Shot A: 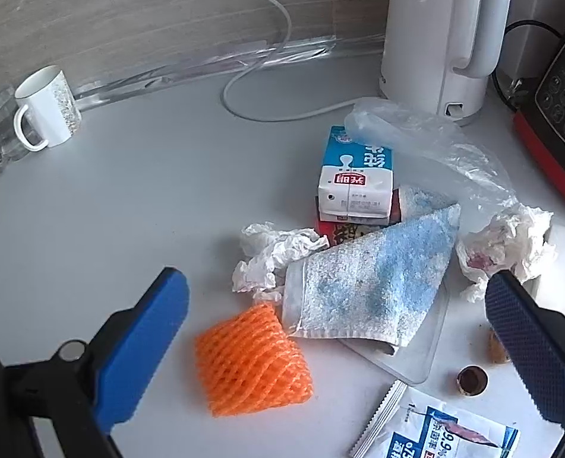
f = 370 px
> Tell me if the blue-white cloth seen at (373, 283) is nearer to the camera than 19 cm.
No
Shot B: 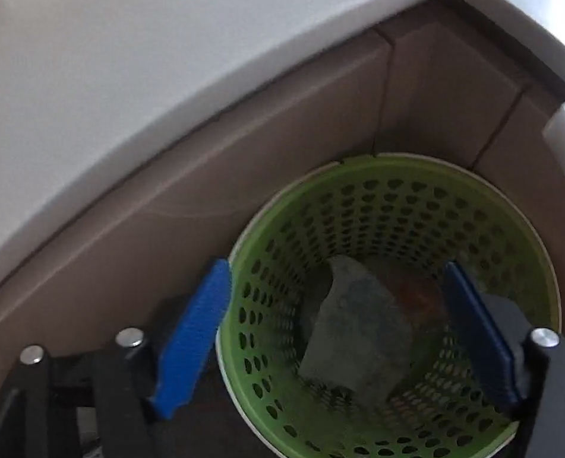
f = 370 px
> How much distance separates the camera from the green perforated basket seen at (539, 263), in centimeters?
Approx. 24.0 cm
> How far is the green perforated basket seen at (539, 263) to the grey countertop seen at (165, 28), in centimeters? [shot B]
Approx. 30.5 cm
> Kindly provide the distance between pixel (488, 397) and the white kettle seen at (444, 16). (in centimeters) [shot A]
Approx. 36.0 cm
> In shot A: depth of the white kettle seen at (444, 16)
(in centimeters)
Approx. 29.9 cm
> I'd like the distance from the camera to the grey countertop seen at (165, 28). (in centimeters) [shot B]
Approx. 15.0 cm
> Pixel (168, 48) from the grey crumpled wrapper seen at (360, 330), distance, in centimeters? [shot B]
Approx. 36.2 cm
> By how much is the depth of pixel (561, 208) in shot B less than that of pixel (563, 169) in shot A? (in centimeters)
9.5 cm
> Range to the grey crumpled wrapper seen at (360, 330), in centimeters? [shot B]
Approx. 41.1 cm
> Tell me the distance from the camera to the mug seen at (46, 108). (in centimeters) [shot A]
Approx. 42.9 cm
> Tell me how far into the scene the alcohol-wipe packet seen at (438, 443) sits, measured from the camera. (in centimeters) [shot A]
Approx. 21.4 cm
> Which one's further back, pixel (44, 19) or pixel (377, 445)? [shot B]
Pixel (377, 445)
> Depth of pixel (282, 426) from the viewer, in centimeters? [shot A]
Approx. 24.4 cm
